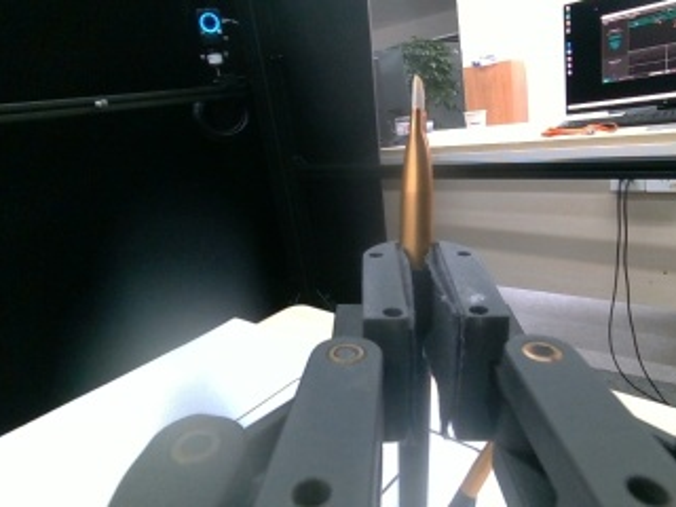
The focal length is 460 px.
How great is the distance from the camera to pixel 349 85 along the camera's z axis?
1.30m

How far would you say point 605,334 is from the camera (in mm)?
1538

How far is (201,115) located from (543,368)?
1485 mm

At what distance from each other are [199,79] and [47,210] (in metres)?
0.56

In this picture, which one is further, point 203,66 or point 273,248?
point 273,248

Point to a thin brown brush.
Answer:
(415,159)

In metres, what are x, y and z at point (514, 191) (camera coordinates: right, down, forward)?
(0.563, -0.199, 1.419)

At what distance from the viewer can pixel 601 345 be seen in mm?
1487

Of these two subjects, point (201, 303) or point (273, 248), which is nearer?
point (201, 303)

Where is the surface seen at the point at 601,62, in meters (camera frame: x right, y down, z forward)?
(0.847, -0.617, 1.402)

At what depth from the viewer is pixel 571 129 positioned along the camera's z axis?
4.285 ft

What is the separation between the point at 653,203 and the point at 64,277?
1545 mm

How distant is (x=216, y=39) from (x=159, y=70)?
0.21 meters

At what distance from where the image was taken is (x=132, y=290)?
1.33 m

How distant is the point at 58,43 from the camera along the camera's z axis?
1.16 metres

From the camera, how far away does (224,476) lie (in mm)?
52

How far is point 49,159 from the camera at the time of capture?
1166 mm

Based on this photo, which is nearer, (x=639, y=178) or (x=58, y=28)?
(x=639, y=178)
